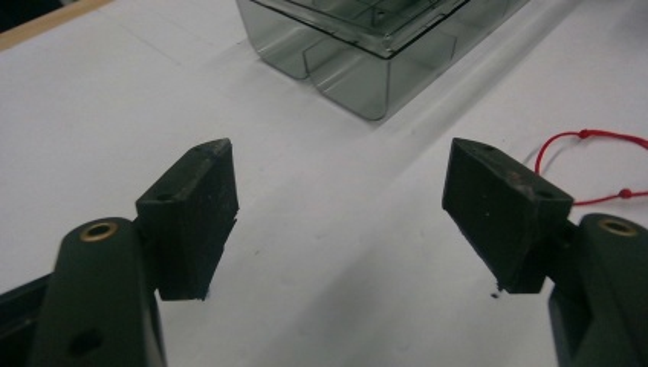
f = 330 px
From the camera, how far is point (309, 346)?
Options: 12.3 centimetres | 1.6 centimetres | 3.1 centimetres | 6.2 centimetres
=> 12.3 centimetres
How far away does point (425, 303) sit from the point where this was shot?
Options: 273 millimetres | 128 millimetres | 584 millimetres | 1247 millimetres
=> 128 millimetres
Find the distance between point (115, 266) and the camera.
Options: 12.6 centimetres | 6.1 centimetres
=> 6.1 centimetres
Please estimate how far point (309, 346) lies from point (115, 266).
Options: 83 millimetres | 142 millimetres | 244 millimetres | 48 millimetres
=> 83 millimetres
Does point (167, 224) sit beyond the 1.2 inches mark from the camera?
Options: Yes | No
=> Yes
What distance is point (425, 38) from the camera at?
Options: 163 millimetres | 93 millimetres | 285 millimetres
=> 163 millimetres
